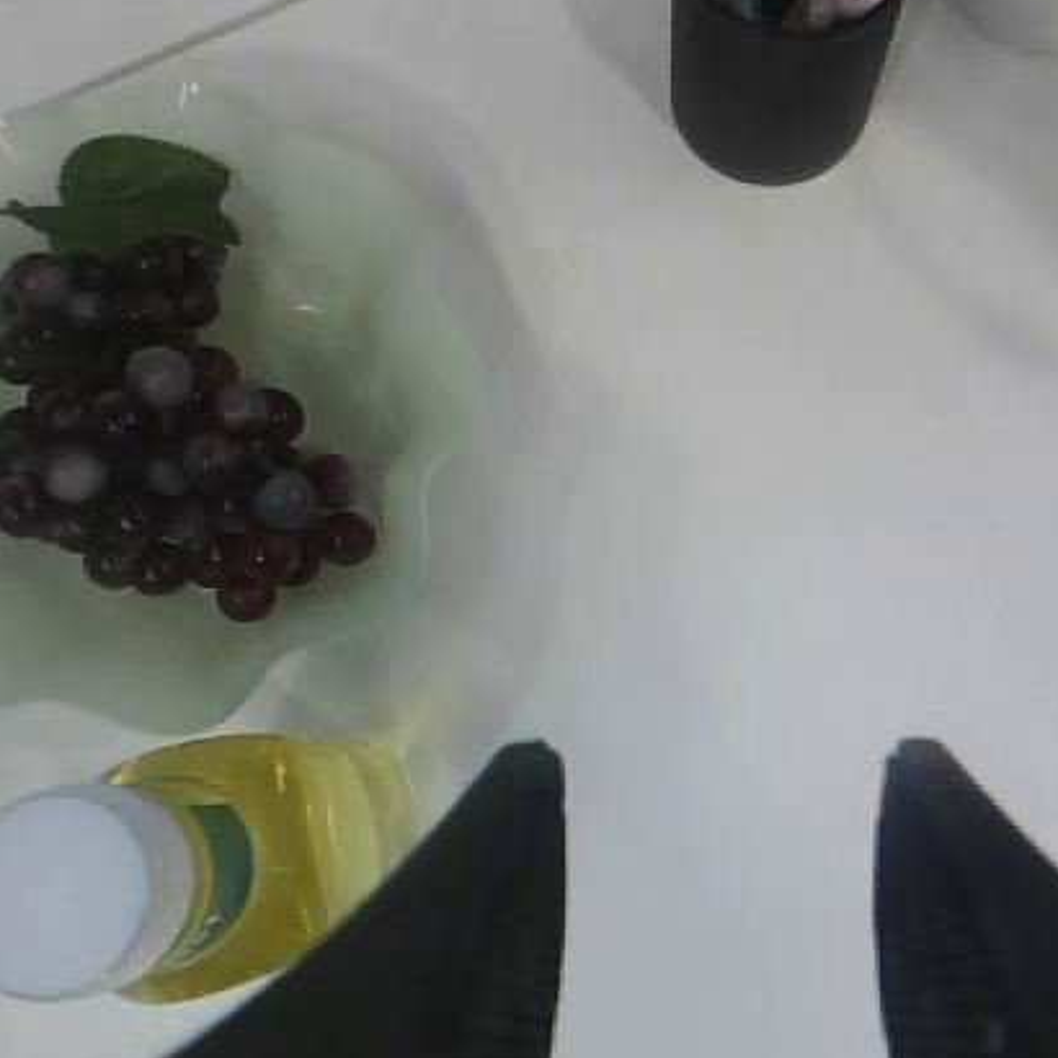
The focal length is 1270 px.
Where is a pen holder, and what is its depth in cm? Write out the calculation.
Position in the image: (770, 104)
Edges: (672, 51), (886, 51)
Span in pixels = 886 - 672 = 214 px
True span ≈ 7.6 cm
Distance from the camera = focal length * true span / span in pixels = 1270 * 7.6 / 214 = 45.1 cm
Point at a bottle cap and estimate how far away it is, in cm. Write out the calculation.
Position in the image: (70, 896)
Edges: (72, 785), (72, 994)
Span in pixels = 994 - 785 = 209 px
True span ≈ 3.8 cm
Distance from the camera = focal length * true span / span in pixels = 1270 * 3.8 / 209 = 23.1 cm
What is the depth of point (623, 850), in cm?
44.3
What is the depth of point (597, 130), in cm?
50.5
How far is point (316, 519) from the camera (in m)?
0.41
